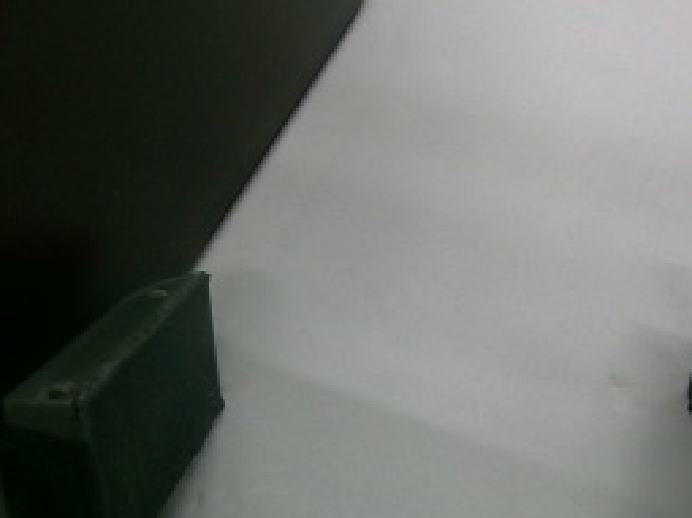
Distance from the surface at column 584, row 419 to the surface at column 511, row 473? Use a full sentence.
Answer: The distance of the surface at column 511, row 473 from the surface at column 584, row 419 is about 2.0 centimeters.
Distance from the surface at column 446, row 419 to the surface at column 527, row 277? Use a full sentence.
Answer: The distance of the surface at column 527, row 277 from the surface at column 446, row 419 is about 4.0 centimeters.
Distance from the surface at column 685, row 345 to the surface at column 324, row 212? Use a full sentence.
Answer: The distance of the surface at column 324, row 212 from the surface at column 685, row 345 is about 9.4 centimeters.
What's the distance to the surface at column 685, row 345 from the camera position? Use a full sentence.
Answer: The camera sees the surface at column 685, row 345 at a depth of 12.7 centimeters.
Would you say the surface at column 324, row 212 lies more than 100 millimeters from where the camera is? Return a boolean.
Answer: true
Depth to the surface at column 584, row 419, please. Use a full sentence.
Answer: Seen from the camera, the surface at column 584, row 419 lies at a depth of 12.2 centimeters.
